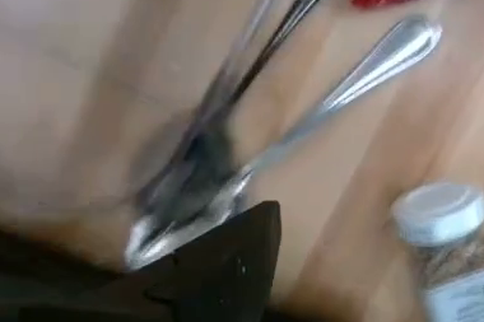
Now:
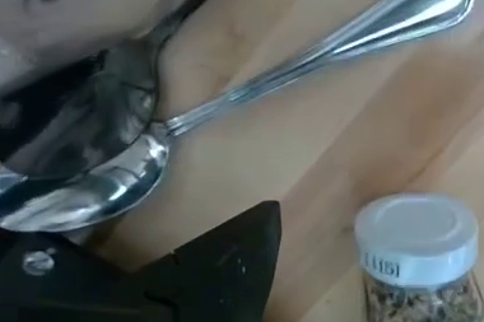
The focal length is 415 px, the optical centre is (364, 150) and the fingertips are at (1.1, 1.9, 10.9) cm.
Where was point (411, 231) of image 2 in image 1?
[434, 204]
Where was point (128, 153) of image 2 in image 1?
[217, 200]
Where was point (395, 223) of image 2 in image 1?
[421, 202]
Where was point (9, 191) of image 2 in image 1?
[138, 243]
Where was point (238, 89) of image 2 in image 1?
[283, 137]
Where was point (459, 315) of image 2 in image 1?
out of view
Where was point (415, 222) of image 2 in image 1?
[436, 199]
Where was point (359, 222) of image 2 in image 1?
[394, 211]
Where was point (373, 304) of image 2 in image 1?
[420, 271]
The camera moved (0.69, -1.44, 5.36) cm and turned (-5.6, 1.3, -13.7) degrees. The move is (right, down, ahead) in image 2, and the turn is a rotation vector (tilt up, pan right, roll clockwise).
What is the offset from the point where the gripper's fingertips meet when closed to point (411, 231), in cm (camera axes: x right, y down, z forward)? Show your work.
Same point in image 1: (434, 204)
Lens distortion: small
Without the rotation = (434, 204) rotated by (5.6, -1.3, 13.7) degrees = (414, 177)
Disparity in y = 177 − 231 = -54 px
Pixels from centre = 177 − 150 = 27 px
Depth = (focal length × move down − pixels from centre × move ahead) / disparity = (415 × (-1.44) − 27 × 5.36) / (-54) = (-597.6 − 144.72) / (-54) = -742.32 / (-54) = 13.7 cm
Right of the camera = (x − centre x) × depth / focal length = (411 − 364) × 13.7 / 415 = 1.6 cm
Down from the camera = (y − centre y) × depth / focal length = (231 − 150) × 13.7 / 415 = 2.7 cm
From the fingertips = (right, down, depth) − fingertips = (1.6, 2.7, 13.7) − (1.1, 1.9, 10.9) = (0.5, 0.8, 2.8) cm
Between the fingers? no
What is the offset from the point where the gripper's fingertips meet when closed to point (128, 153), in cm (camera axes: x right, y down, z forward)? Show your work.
Same point in image 1: (217, 200)
Lens distortion: small
Without the rotation = (217, 200) rotated by (5.6, -1.3, 13.7) degrees = (204, 122)
Disparity in x = 204 − 128 = 76 px
Pixels from centre = 204 − 364 = -160 px
Depth = (focal length × move right − pixels from centre × move ahead) / disparity = (415 × 0.69 − (-160) × 5.36) / 76 = (286.35 − (-857.6)) / 76 = 1143.95 / 76 = 15.1 cm
Right of the camera = (x − centre x) × depth / focal length = (128 − 364) × 15.1 / 415 = -8.6 cm
Down from the camera = (y − centre y) × depth / focal length = (153 − 150) × 15.1 / 415 = 0.1 cm
From the fingertips = (right, down, depth) − fingertips = (-8.6, 0.1, 15.1) − (1.1, 1.9, 10.9) = (-9.7, -1.8, 4.2) cm
Between the fingers? no
